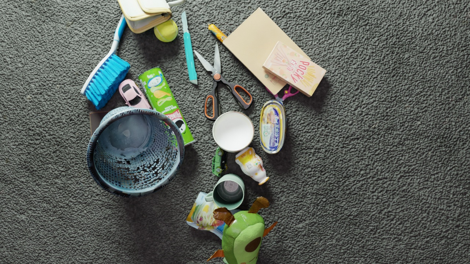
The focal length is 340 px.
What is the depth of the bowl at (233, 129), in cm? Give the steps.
Edge pixels: (212, 131), (254, 131)
True span across the line of sight ≈ 11.7 cm
Span in the image = 254 - 212 = 42 px
Distance from the camera = focal length * true span / span in the image = 340 * 11.7 / 42 = 94.7 cm
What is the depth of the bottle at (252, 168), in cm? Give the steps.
Edge pixels: (241, 150), (265, 182)
True span across the line of sight ≈ 11.1 cm
Span in the image = sqrt((265 - 241)^2 + (182 - 150)^2) = 40 px
Distance from the camera = focal length * true span / span in the image = 340 * 11.1 / 40 = 94.3 cm
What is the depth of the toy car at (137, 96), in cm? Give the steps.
Edge pixels: (126, 79), (147, 109)
True span across the line of sight ≈ 10.5 cm
Span in the image = sqrt((147 - 126)^2 + (109 - 79)^2) = 37 px
Distance from the camera = focal length * true span / span in the image = 340 * 10.5 / 37 = 96.5 cm
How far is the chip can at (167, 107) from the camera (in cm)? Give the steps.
Edge pixels: (149, 69), (185, 145)
True span across the line of sight ≈ 23.7 cm
Span in the image = sqrt((185 - 149)^2 + (145 - 69)^2) = 84 px
Distance from the camera = focal length * true span / span in the image = 340 * 23.7 / 84 = 95.9 cm
